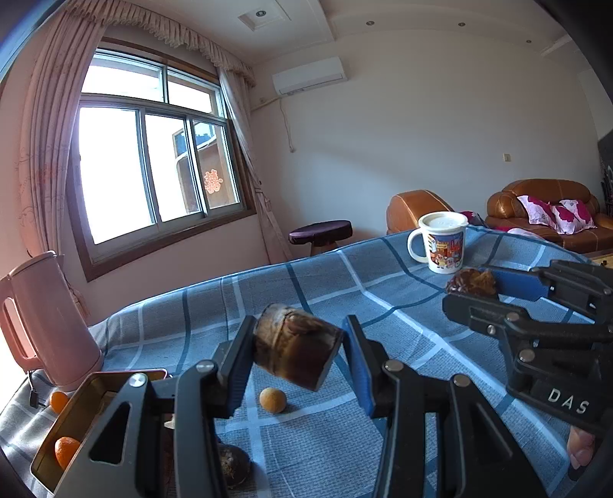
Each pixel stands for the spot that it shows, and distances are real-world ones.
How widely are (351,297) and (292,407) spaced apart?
225 millimetres

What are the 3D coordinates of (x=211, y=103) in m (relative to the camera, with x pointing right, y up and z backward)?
(-0.953, 1.720, -1.977)

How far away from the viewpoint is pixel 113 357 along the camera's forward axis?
306 mm

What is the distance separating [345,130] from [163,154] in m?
1.798

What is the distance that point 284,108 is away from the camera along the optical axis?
7.351 feet

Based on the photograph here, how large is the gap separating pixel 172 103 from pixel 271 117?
1.196 m

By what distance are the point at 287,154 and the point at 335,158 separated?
53.7 centimetres

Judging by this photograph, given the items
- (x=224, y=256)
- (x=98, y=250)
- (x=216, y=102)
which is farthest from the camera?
(x=216, y=102)

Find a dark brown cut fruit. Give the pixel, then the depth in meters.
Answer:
(297, 346), 0.095 meters

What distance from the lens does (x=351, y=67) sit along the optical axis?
74.15 inches

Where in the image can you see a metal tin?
(72,406)

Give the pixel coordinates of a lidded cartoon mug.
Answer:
(440, 241)

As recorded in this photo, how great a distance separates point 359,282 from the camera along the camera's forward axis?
40.8 cm

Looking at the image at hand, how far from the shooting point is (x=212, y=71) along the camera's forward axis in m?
1.670

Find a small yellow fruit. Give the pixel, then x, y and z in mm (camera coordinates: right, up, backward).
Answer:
(273, 400), at (-24, -126, -185)

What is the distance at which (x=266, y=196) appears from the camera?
240.7cm

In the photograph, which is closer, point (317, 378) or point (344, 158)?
point (317, 378)

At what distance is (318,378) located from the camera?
3.70 inches

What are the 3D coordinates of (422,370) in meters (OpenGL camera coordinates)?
(0.123, -0.109, -0.193)

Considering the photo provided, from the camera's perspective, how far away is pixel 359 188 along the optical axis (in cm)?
235.7

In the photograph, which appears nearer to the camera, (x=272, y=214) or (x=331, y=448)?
(x=331, y=448)

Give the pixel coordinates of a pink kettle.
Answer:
(41,326)
